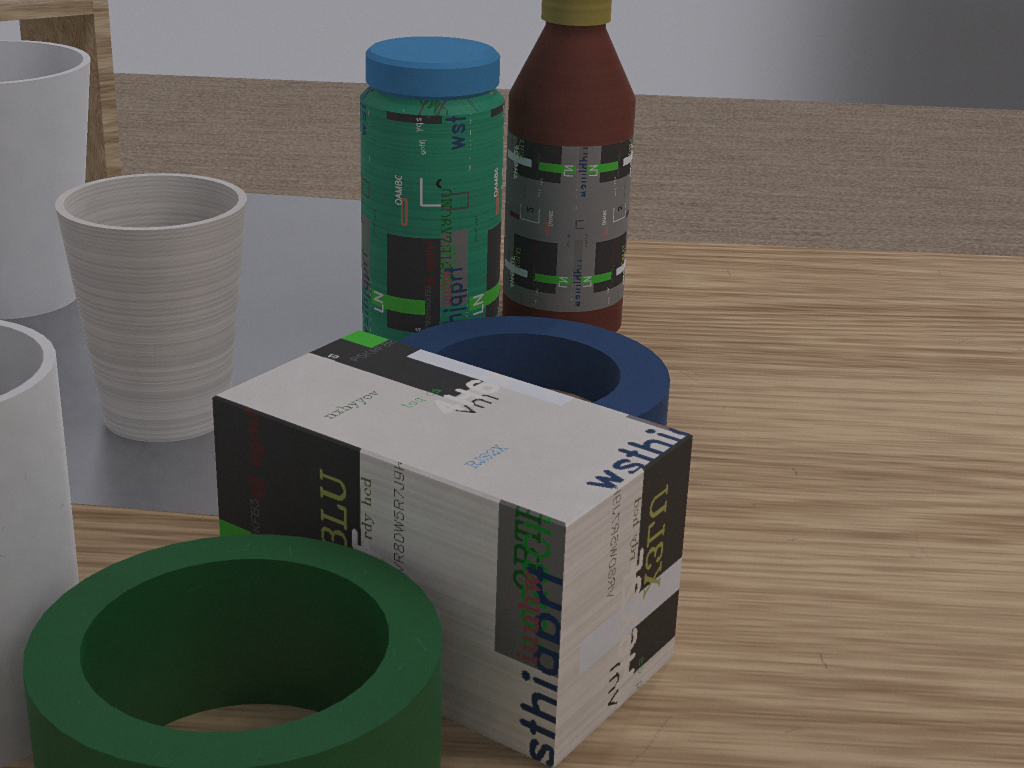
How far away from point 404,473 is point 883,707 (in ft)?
0.517

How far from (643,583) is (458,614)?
0.054m

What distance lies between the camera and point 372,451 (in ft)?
1.351

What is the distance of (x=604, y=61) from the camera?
0.644 meters

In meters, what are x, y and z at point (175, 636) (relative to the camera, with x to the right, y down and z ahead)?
(-0.092, 0.069, 0.414)

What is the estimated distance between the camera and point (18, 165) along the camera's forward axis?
2.144ft

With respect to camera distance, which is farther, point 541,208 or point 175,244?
point 541,208

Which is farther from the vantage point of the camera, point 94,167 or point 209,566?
point 94,167

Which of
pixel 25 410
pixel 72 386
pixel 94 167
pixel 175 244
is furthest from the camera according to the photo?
pixel 94 167

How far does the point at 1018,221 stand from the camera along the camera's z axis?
3933 mm

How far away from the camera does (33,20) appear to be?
1776 millimetres

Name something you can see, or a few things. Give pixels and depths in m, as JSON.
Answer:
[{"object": "jar", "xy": [430, 183], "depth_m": 0.613}, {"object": "box", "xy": [477, 521], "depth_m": 0.396}]

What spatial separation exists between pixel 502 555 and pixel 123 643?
10.3cm

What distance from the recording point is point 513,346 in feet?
2.069

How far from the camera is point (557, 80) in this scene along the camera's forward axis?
640 mm

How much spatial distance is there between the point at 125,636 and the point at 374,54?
0.960 ft

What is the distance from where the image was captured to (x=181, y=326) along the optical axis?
558 millimetres

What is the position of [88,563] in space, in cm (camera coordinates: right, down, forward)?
(-14.0, 5.9, 49.9)
